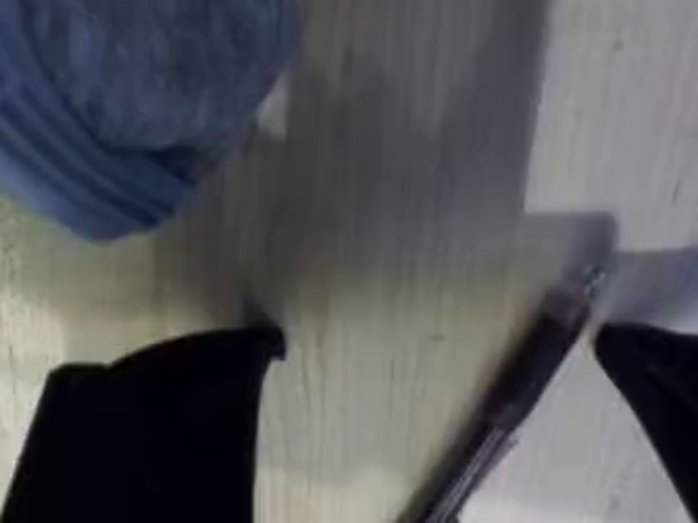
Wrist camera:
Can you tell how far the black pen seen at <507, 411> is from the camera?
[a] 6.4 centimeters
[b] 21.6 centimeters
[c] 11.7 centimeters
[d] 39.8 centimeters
b
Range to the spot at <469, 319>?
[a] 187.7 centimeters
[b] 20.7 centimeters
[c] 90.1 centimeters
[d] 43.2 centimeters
b
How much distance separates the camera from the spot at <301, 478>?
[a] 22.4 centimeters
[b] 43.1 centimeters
a
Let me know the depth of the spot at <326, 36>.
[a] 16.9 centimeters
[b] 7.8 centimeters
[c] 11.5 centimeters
a
